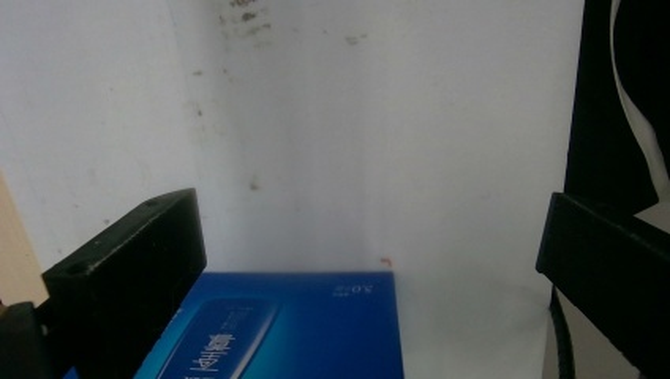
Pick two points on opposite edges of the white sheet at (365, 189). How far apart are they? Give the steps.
Real size ~ 49.6 cm
Edge pixels: (11, 189), (561, 189)
Size in the image = 561 - 11 = 550 px
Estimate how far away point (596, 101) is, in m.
0.257
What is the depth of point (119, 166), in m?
0.308
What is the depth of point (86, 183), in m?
0.317
